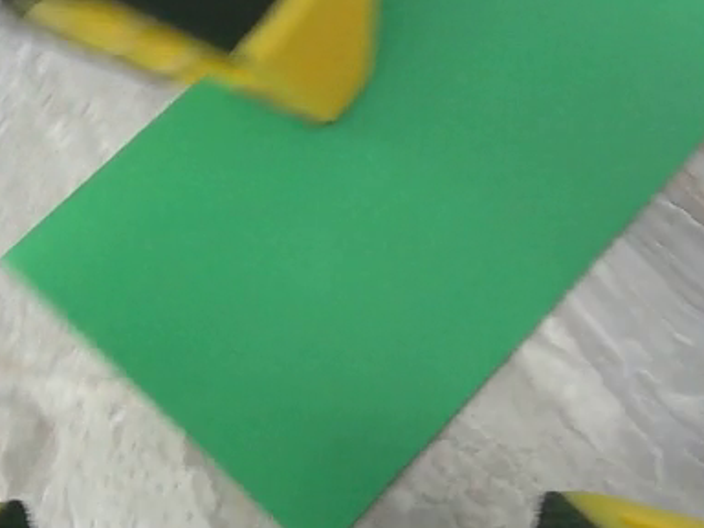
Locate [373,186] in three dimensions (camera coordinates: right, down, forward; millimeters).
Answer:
(4, -17, 159)

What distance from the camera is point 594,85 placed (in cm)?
17.7

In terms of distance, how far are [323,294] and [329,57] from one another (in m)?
0.050

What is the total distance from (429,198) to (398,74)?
28 millimetres

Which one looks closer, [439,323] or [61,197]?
[439,323]

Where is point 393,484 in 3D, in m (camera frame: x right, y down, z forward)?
(0.009, 0.051, 0.168)

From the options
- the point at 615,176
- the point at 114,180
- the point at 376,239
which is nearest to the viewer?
the point at 114,180

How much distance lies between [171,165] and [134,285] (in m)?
0.025

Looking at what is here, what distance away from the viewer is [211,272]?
5.78 inches

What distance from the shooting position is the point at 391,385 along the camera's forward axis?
16.3 cm

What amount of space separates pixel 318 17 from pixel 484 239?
0.226 feet

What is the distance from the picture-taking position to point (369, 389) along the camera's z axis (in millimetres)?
161

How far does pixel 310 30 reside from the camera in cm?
12.4

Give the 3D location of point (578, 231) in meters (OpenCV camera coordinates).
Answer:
(0.054, -0.008, 0.178)

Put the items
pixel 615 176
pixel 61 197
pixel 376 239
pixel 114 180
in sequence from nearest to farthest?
pixel 114 180 < pixel 376 239 < pixel 615 176 < pixel 61 197

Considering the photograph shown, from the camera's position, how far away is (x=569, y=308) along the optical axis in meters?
0.181

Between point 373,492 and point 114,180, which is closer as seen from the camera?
point 114,180

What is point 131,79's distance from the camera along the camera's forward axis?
21.4 cm

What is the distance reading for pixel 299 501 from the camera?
6.18 inches

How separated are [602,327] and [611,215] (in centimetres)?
2.7

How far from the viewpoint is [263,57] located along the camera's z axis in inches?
4.60

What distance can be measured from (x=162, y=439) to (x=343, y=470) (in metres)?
0.047
